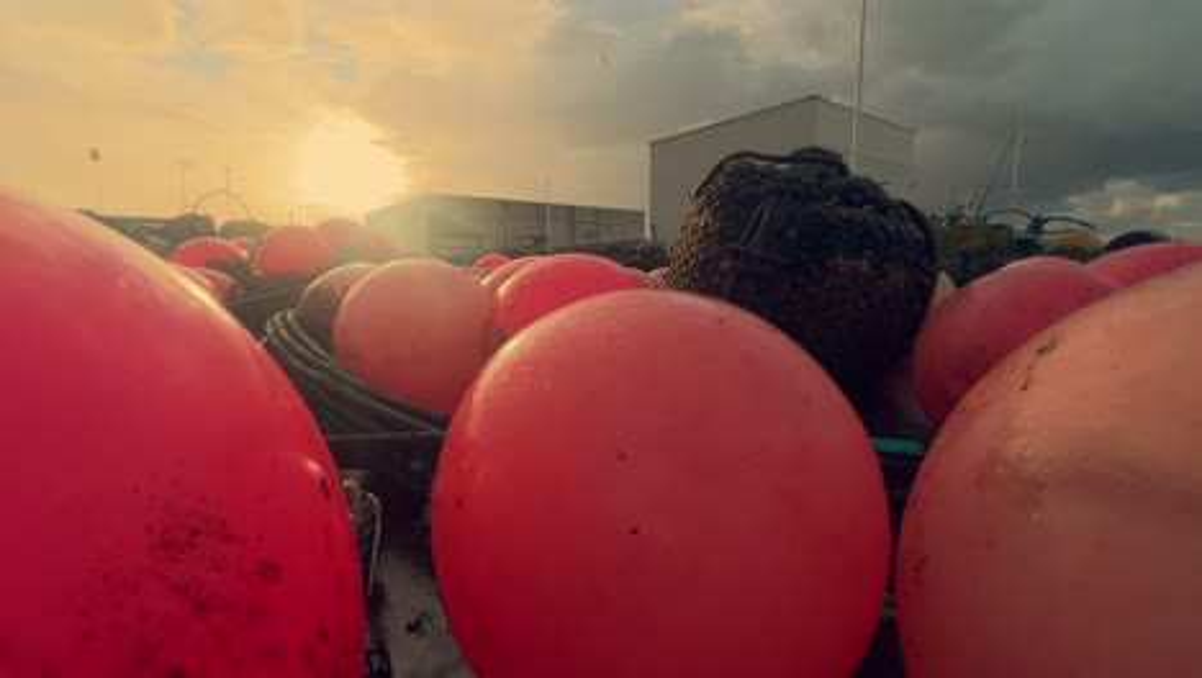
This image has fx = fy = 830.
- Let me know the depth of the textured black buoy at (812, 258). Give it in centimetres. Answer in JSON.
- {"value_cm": 184.7}
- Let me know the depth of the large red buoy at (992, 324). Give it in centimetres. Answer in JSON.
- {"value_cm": 179.3}
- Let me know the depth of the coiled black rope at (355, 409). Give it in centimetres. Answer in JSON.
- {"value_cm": 193.7}
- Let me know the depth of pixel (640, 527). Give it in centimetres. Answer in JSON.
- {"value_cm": 111.8}
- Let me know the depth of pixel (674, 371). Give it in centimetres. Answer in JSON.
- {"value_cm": 121.3}
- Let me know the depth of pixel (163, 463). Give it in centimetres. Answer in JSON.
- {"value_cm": 90.7}
